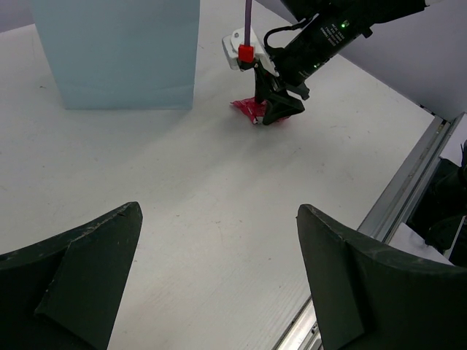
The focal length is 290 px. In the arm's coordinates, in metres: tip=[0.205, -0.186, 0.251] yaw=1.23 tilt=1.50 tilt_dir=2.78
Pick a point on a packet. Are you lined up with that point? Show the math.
Packet: at (246, 108)
Spot straight below the gripper: (186, 304)
Error right in the image: about 0.078 m
Error up in the image: about 0.325 m
Image right, in the arm's axes = (cos(yaw), sin(yaw)) = (cos(1.23), sin(1.23)) = (0.334, 0.942)
Image up, in the arm's axes = (-sin(yaw), cos(yaw)) = (-0.942, 0.334)
Move = error right * image right + error up * image up = 0.078 * (0.334, 0.942) + 0.325 * (-0.942, 0.334) = (-0.280, 0.182) m
New position = tip + move = (0.205, -0.186) + (-0.280, 0.182) = (-0.075, -0.004) m
Length of the move = sqrt((-0.280)^2 + 0.182^2) = 0.334 m
Lined up (within 0.02 m)? 0.334 >= 0.02, so no
